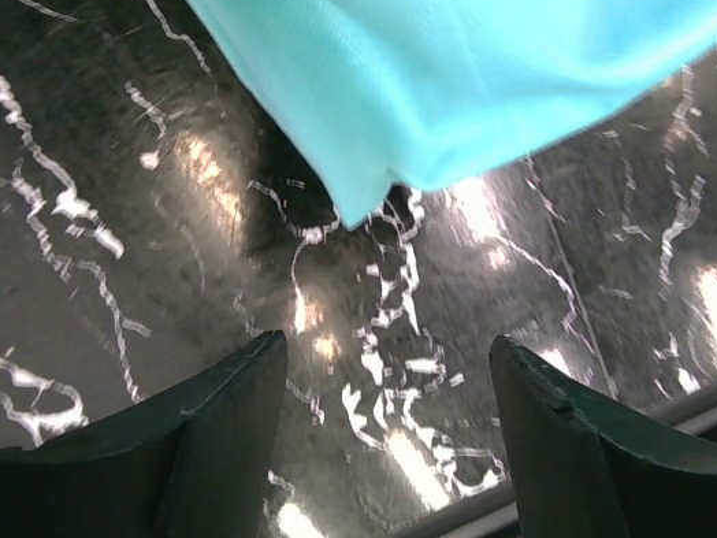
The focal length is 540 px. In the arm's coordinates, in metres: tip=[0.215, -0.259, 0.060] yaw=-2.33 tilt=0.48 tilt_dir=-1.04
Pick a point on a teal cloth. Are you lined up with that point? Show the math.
Teal cloth: pixel (416, 66)
Spot straight below the gripper: (370, 274)
Gap right in the image ~ 0.010 m
Gap up in the image ~ 0.073 m
Image right, in the arm's axes = (cos(yaw), sin(yaw)) = (cos(-2.33), sin(-2.33)) = (-0.688, -0.725)
Image up, in the arm's axes = (-sin(yaw), cos(yaw)) = (0.725, -0.688)
Move = gap right * image right + gap up * image up = 0.010 * (-0.688, -0.725) + 0.073 * (0.725, -0.688) = (0.046, -0.057) m
New position = tip + move = (0.215, -0.259) + (0.046, -0.057) = (0.261, -0.316) m
Distance to move = sqrt(0.046**2 + (-0.057)**2) = 0.073 m
Lined up (within 0.02 m)? 0.073 >= 0.02, so no
